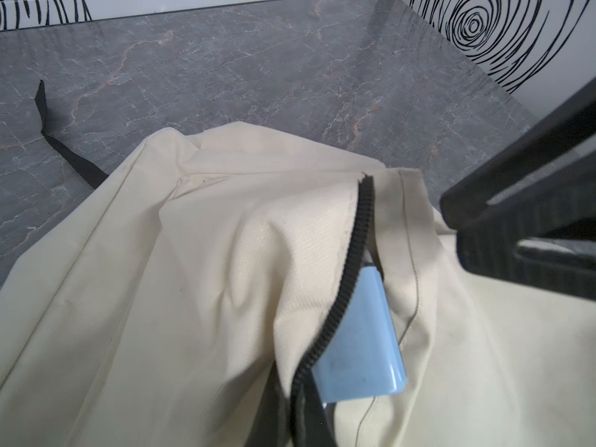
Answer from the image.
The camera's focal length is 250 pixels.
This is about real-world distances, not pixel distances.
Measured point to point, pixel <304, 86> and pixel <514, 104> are 38.6 cm apart.
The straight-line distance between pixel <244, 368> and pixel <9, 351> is 14.7 cm.
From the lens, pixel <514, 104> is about 45.4 cm away.
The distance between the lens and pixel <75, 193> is 22.6 cm.
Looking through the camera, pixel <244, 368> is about 9.0 cm away.
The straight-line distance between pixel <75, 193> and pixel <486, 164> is 30.8 cm.
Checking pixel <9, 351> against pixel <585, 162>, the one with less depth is pixel <585, 162>.
